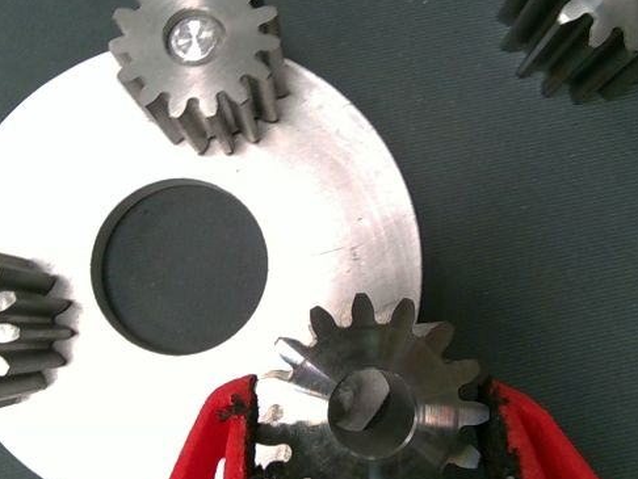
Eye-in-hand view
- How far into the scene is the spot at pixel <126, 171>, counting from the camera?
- 6 inches
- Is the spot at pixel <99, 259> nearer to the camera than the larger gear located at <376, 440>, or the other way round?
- the larger gear located at <376, 440>
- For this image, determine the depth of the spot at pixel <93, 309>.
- 6 inches
